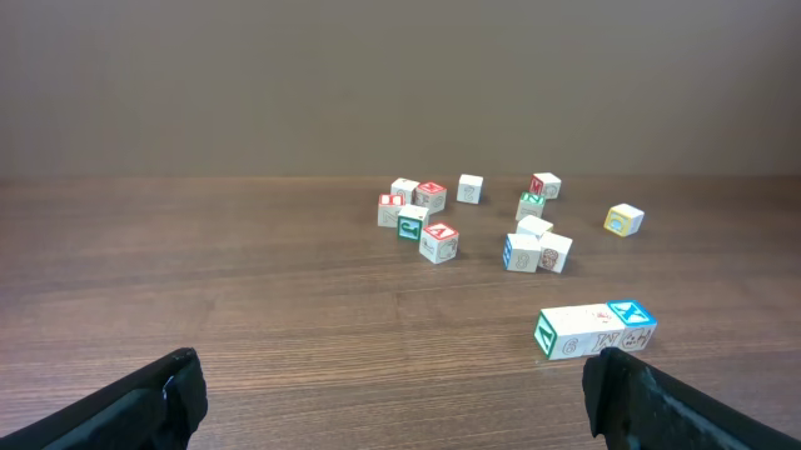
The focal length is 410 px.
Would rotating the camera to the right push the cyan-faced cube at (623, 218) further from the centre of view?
No.
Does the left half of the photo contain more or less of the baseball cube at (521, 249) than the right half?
Less.
